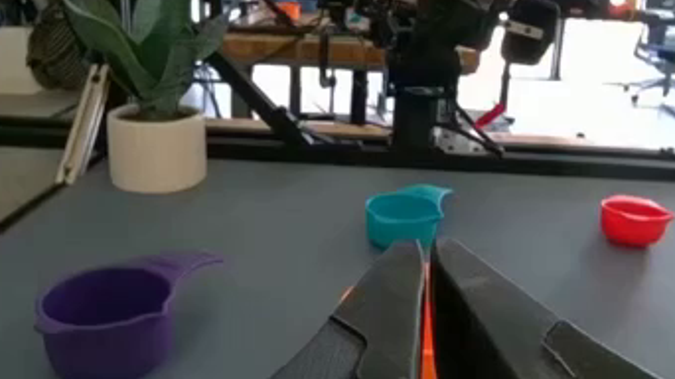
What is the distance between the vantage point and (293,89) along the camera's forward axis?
2100 mm

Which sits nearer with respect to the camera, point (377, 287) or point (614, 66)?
point (377, 287)

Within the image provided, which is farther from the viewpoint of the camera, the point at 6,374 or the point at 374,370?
the point at 6,374

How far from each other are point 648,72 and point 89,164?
4695mm

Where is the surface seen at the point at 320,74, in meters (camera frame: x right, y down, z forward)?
(-0.048, -0.354, 1.953)

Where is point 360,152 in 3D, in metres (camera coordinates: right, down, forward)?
(0.029, -0.045, 0.773)

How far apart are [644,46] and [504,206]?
444.6cm

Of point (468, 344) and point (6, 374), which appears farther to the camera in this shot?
point (6, 374)

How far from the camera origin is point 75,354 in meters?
0.357

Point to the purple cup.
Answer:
(109, 320)

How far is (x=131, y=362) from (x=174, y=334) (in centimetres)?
5.1

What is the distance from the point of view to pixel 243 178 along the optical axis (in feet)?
2.342

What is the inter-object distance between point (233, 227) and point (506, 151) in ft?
1.248

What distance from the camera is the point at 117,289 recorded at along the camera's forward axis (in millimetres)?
414

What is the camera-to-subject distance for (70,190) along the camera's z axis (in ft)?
2.196

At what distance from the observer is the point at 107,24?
0.598m

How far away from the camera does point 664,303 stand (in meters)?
0.467

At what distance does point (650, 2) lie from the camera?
4288 mm
